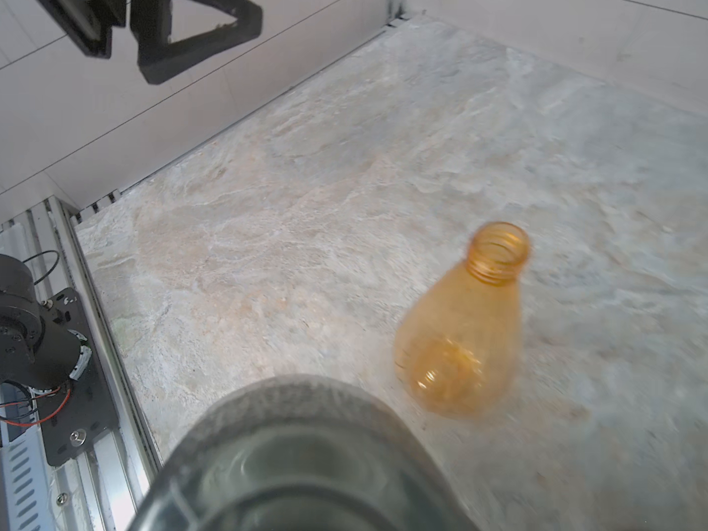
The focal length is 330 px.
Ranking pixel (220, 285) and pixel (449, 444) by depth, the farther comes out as pixel (220, 285).
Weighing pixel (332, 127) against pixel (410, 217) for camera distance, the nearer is pixel (410, 217).
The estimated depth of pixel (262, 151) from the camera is 51.0 cm.
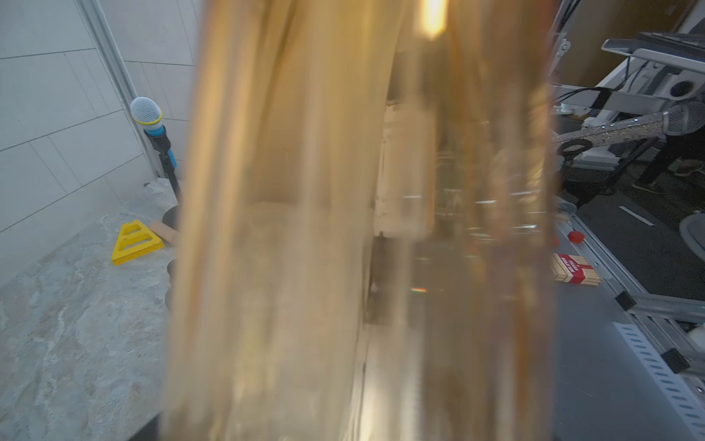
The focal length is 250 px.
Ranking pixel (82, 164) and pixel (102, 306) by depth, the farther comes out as pixel (82, 164).
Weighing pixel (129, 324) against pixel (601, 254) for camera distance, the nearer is pixel (129, 324).
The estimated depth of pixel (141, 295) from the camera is 46.9 cm.
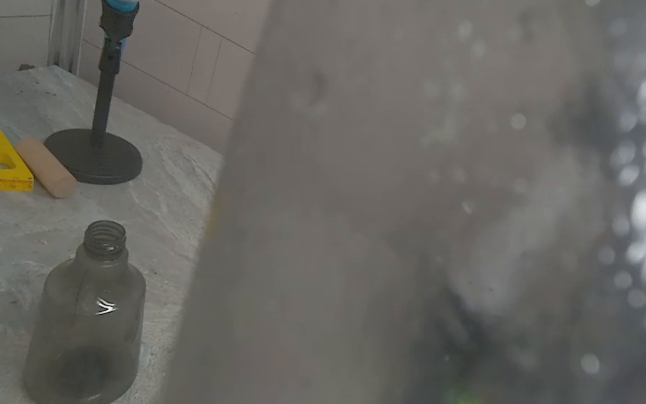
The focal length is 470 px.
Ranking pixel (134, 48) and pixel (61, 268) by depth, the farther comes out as pixel (134, 48).
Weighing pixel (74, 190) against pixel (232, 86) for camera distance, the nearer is pixel (74, 190).
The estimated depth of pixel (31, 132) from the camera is 75.6 cm.
